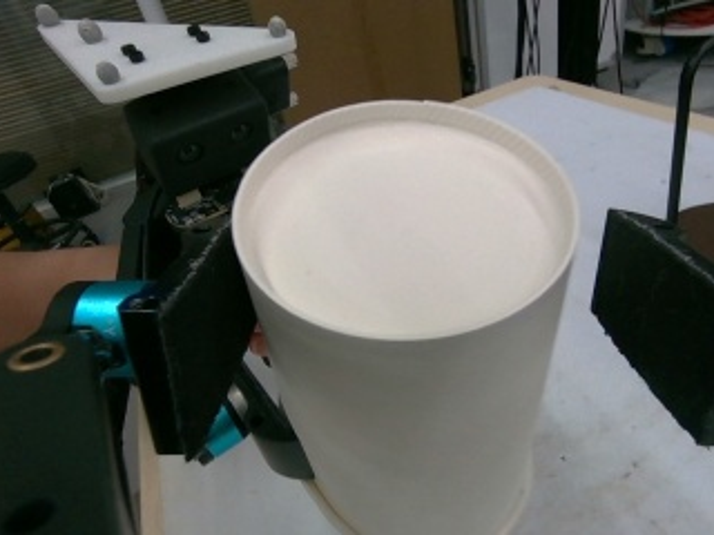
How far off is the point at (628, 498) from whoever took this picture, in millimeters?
197 millimeters
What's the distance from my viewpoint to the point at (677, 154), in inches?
11 inches
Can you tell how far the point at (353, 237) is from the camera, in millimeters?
97 millimeters
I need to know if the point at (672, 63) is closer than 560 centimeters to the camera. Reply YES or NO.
YES
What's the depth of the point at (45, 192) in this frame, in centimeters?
199 centimeters
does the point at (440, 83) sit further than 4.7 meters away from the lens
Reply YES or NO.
NO
